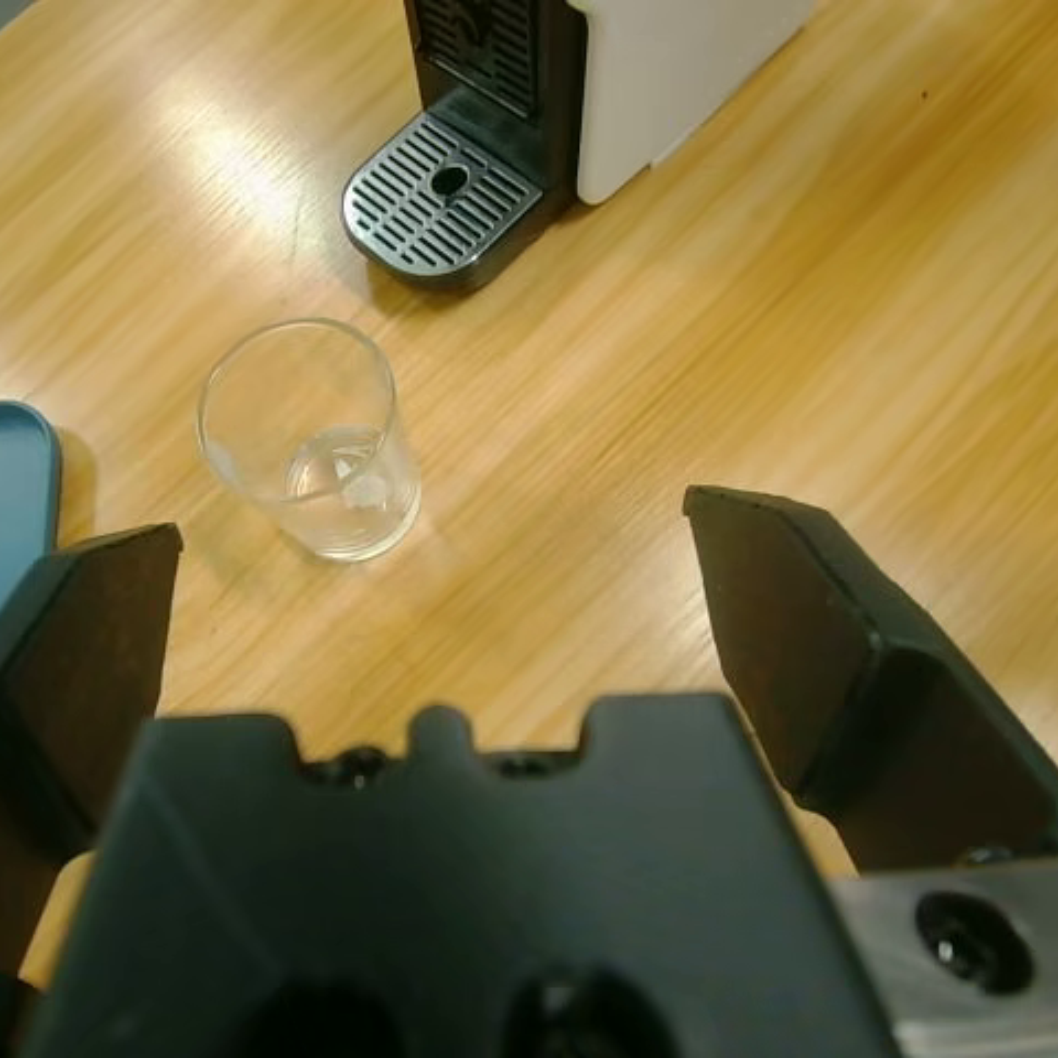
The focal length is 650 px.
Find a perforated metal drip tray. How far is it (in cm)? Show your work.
Position in the image: (437, 210)
Edge pixels: (369, 164), (510, 258)
Size in pixels = sqrt((510 - 369)^2 + (258 - 164)^2) = 169 px
Real size ≈ 8.5 cm
Distance = focal length * real size / size in pixels = 650 * 8.5 / 169 = 32.7 cm
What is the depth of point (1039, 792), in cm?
5.9
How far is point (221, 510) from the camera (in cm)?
31.6
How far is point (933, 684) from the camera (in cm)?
7.1
